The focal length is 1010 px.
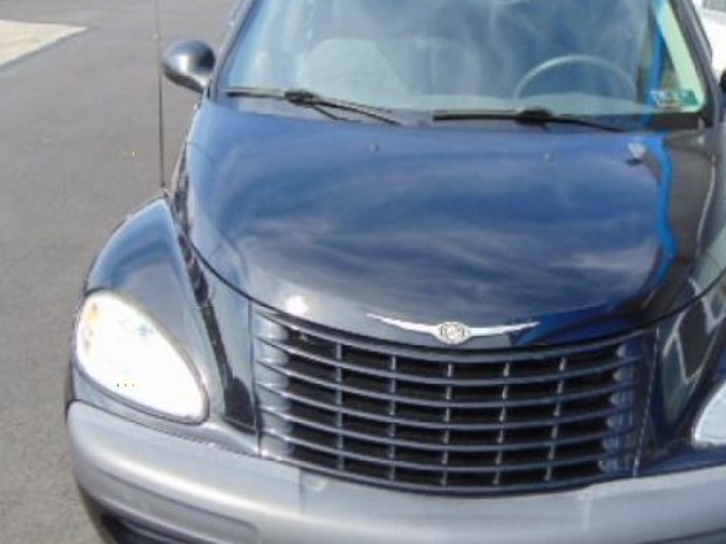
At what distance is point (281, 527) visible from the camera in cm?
227

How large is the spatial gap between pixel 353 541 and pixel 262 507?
22 cm

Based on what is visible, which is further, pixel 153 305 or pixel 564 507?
pixel 153 305

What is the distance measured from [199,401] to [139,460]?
0.64 feet

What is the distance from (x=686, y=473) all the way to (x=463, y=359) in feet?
1.95

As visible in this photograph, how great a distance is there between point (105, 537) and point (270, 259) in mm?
835

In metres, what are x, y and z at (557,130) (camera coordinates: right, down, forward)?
(0.63, -0.46, 3.25)

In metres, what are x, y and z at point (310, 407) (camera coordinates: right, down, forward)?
(-0.12, 0.32, 2.42)

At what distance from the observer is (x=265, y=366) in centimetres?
247

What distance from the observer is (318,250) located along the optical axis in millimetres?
2601

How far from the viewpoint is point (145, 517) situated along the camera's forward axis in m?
2.44

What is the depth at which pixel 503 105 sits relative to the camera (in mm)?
3420

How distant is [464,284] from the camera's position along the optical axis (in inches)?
96.9

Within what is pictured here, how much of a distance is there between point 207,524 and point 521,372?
32.0 inches

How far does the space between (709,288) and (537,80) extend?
119cm

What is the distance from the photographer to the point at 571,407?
2378 millimetres

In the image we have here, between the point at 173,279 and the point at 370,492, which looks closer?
the point at 370,492

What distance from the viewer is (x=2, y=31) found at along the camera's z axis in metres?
15.6

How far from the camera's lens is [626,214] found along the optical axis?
109 inches

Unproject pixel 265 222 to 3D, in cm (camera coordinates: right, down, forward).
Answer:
(-26, -13, 275)
